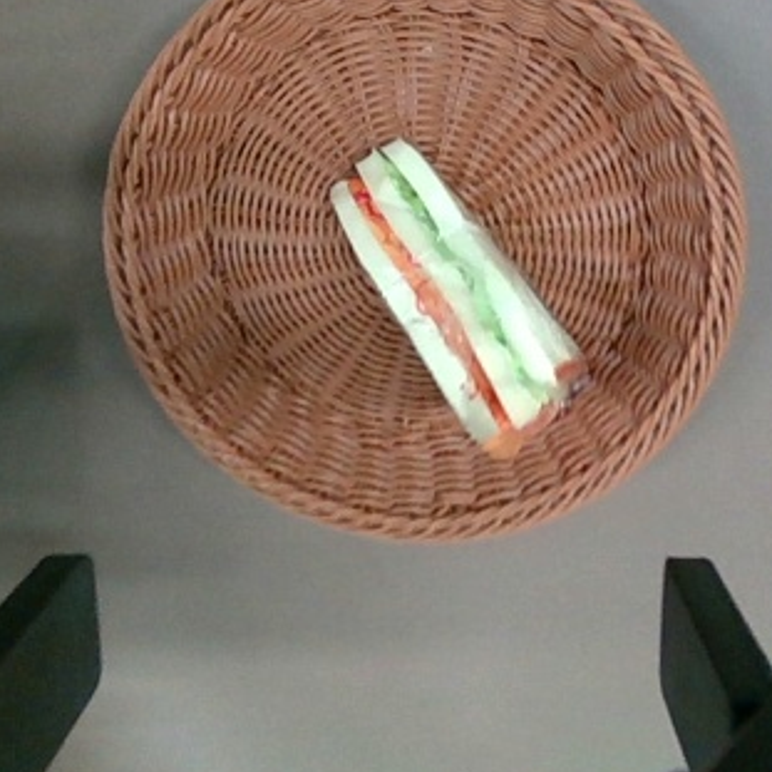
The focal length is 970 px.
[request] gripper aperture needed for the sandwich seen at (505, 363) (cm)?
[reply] 5.4 cm
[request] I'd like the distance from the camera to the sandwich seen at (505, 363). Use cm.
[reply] 39.2 cm
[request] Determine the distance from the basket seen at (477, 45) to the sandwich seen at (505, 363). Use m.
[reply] 0.154 m
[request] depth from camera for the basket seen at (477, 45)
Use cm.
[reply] 44.9 cm
